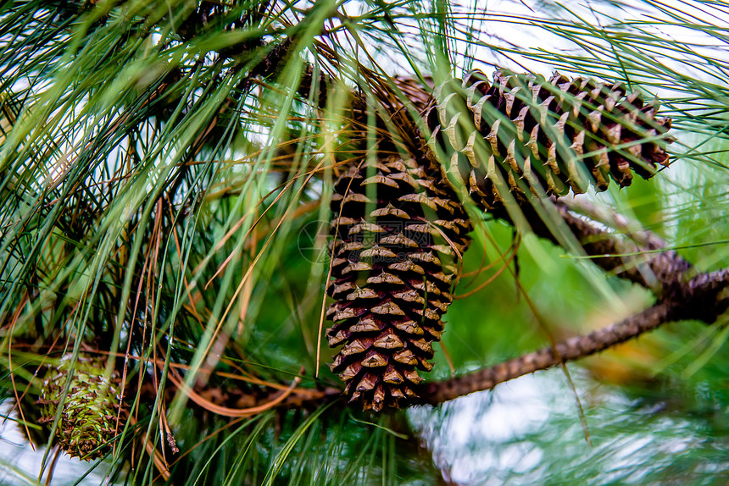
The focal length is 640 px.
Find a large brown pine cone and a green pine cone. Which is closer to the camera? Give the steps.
Large brown pine cone: at (390, 275), depth ≈ 30.3 cm
Green pine cone: at (83, 407), depth ≈ 34.4 cm
Compare the depths: 30.3 < 34.4
Closer to the camera: large brown pine cone
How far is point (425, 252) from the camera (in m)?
0.30
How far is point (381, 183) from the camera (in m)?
0.30
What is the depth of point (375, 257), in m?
0.31
